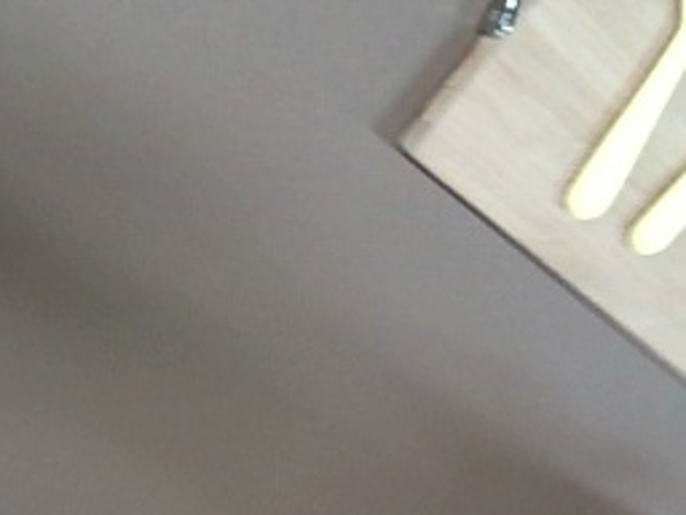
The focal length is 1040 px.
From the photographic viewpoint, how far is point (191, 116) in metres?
0.444

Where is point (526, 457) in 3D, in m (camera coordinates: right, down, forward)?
(0.102, 0.114, 0.601)

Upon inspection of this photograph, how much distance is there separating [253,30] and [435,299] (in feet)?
0.550

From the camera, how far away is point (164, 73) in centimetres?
43.2

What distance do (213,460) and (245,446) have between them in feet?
0.059

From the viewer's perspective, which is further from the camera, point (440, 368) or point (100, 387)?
point (440, 368)

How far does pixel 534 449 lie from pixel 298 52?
10.85 inches

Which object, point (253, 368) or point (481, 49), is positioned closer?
point (481, 49)

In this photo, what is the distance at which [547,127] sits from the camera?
1.650 feet

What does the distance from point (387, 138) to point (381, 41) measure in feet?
0.143

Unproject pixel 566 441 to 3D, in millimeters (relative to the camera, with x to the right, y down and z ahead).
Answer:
(125, 105, 606)

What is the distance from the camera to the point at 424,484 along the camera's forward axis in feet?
1.912

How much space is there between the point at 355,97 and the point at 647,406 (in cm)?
27.1

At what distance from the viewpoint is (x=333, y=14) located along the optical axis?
449 millimetres

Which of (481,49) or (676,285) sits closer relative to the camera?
(481,49)

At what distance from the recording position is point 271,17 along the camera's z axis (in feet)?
1.442

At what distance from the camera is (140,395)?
493 millimetres

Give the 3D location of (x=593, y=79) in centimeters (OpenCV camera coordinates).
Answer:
(11.0, -7.8, 50.1)

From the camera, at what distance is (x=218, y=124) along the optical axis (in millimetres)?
450

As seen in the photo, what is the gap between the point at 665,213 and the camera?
55.0 centimetres

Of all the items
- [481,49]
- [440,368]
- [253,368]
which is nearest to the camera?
[481,49]

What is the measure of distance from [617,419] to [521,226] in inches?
6.18

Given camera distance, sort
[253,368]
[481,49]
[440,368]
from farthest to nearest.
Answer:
1. [440,368]
2. [253,368]
3. [481,49]
